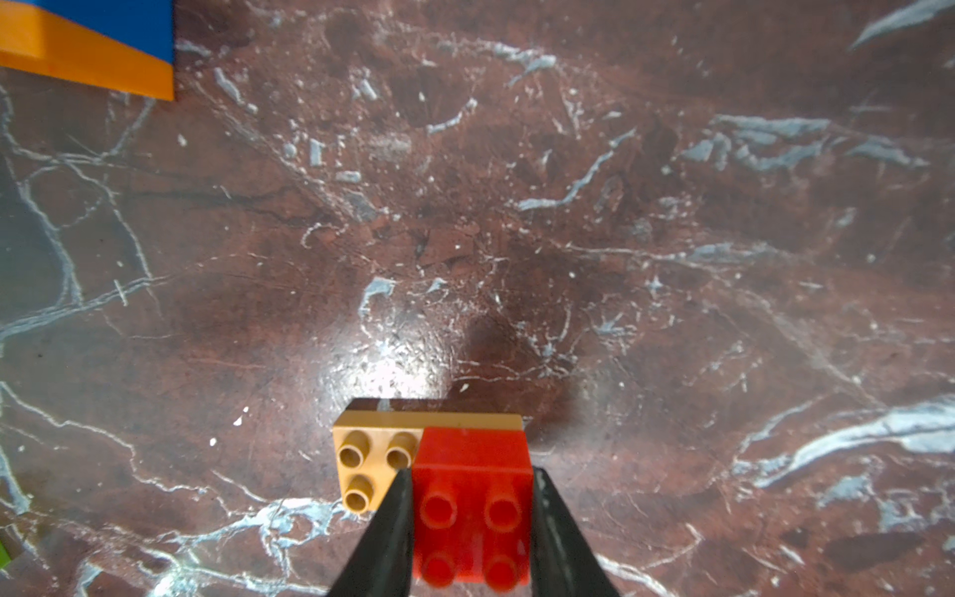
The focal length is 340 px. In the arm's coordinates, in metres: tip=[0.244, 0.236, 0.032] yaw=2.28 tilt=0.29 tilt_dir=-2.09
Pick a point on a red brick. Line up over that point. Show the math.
Red brick: pixel (472, 527)
Going straight down, the gripper lands at: (471, 484)
Offset right in the picture ≈ 0.002 m
Offset up in the picture ≈ -0.003 m
Picture right, in the arm's axes = (cos(yaw), sin(yaw)) = (cos(2.28), sin(2.28)) = (-0.651, 0.759)
Picture up, in the arm's axes = (-sin(yaw), cos(yaw)) = (-0.759, -0.651)
Move = offset right * picture right + offset up * picture up = 0.002 * (-0.651, 0.759) + (-0.003) * (-0.759, -0.651) = (0.001, 0.003) m
New position = tip + move = (0.244, 0.236) + (0.001, 0.003) = (0.245, 0.239) m
Length of the move = sqrt(0.001^2 + 0.003^2) = 0.003 m
Lined up before the move (within 0.02 m)? 0.003 < 0.02, so yes
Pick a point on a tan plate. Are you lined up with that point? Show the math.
Tan plate: pixel (372, 459)
Going straight down, the gripper lands at: (471, 484)
Offset right in the picture ≈ -0.034 m
Offset up in the picture ≈ -0.005 m (as if seen from straight overhead; perspective puts the point's pixel above the landing spot)
Picture right, in the arm's axes = (cos(yaw), sin(yaw)) = (cos(2.28), sin(2.28)) = (-0.651, 0.759)
Picture up, in the arm's axes = (-sin(yaw), cos(yaw)) = (-0.759, -0.651)
Move = offset right * picture right + offset up * picture up = -0.034 * (-0.651, 0.759) + (-0.005) * (-0.759, -0.651) = (0.026, -0.023) m
New position = tip + move = (0.244, 0.236) + (0.026, -0.023) = (0.270, 0.213) m
Length of the move = sqrt(0.026^2 + (-0.023)^2) = 0.035 m
Lined up (within 0.02 m)? 0.035 >= 0.02, so no
